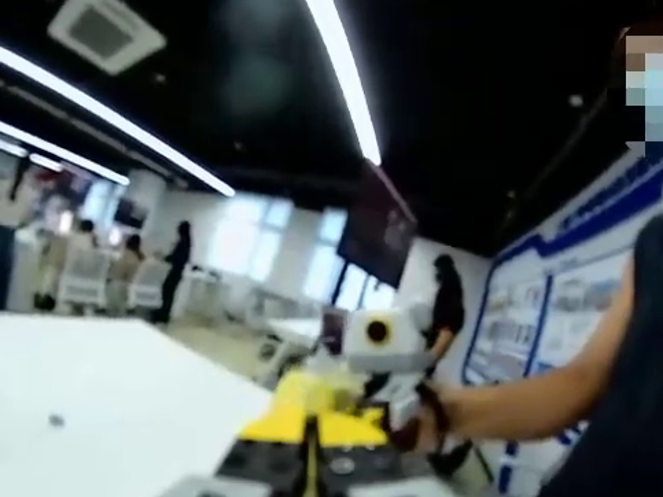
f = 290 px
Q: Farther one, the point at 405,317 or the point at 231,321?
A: I'd go with the point at 231,321.
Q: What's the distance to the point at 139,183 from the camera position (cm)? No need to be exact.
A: Close to 494 cm.
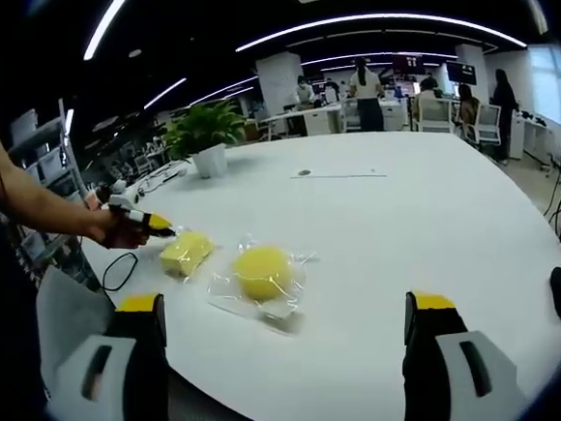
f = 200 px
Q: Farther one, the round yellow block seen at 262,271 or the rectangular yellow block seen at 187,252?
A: I'd go with the rectangular yellow block.
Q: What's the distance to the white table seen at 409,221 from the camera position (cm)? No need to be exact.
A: Close to 32 cm.
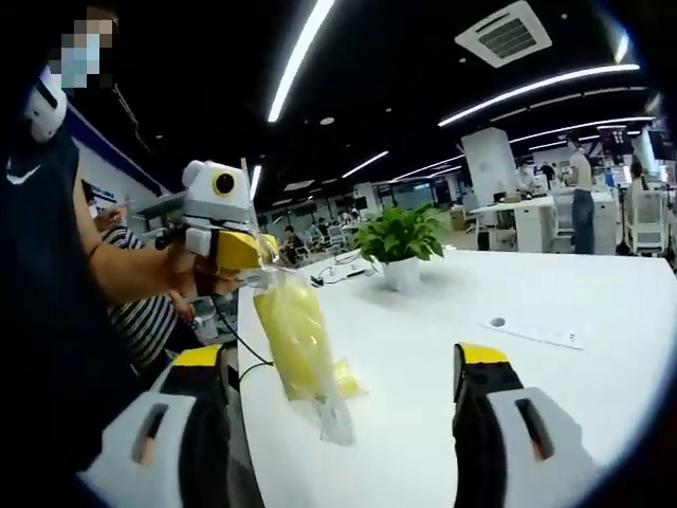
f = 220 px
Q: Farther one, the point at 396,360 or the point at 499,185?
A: I'd go with the point at 499,185.
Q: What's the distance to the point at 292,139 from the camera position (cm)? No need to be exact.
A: Close to 356 cm.
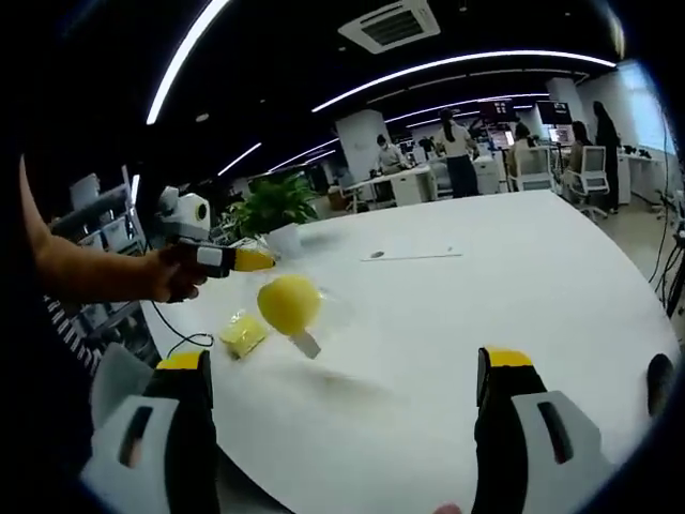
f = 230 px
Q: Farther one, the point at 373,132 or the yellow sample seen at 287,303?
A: I'd go with the point at 373,132.
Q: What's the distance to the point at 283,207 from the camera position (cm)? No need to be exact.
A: Close to 85 cm.
